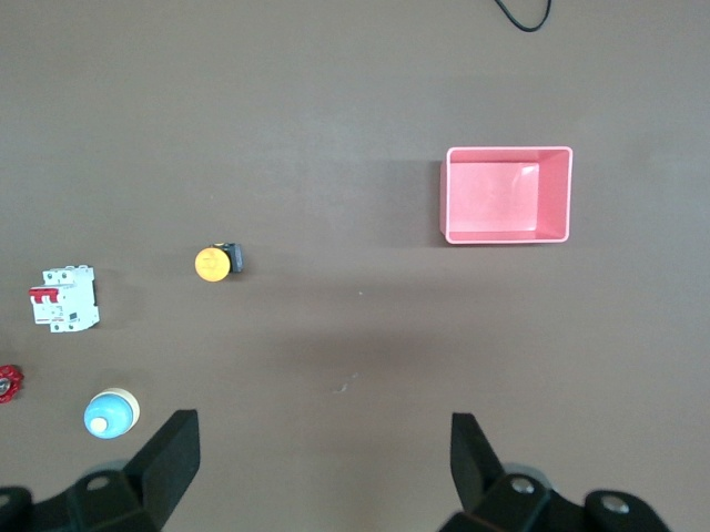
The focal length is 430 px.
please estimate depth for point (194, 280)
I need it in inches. 22.4 inches
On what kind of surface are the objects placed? The objects are placed on a plain, smooth grey surface.
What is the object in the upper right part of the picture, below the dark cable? An empty pink rectangular box
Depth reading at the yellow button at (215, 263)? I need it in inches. 19.2 inches
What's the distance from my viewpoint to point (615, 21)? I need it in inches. 21.0 inches
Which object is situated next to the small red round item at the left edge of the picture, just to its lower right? A rounded light blue and white object is next to the small red round item.
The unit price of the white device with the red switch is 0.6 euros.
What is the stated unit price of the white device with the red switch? The stated unit price is 0.6 euros.
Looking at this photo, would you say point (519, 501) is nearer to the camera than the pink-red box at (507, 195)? Yep
